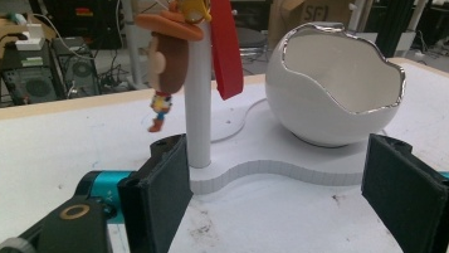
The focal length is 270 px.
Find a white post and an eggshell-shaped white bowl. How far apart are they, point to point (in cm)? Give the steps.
White post: pixel (200, 63), depth ≈ 19.3 cm
Eggshell-shaped white bowl: pixel (335, 84), depth ≈ 33.2 cm
Gap across the image ≈ 13.8 cm
Depth gap = 33.2 − 19.3 = 13.9 cm
Distance = √(gap across the image² + depth gap²) = √(13.8² + 13.9²) = 19.6 cm
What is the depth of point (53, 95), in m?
1.171
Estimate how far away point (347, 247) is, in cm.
20.2
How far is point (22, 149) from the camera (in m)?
0.255
